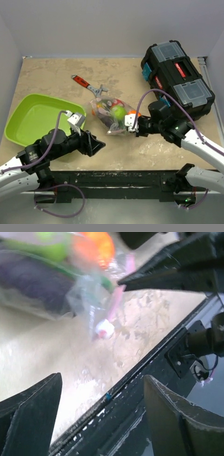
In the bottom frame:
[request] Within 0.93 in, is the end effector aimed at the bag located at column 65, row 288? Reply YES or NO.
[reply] NO
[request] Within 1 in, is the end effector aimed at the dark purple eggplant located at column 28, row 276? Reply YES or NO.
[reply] NO
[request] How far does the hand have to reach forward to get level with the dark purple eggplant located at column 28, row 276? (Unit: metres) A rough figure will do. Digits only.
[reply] 0.13
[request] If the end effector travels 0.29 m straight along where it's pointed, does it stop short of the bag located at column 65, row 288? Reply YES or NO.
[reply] NO
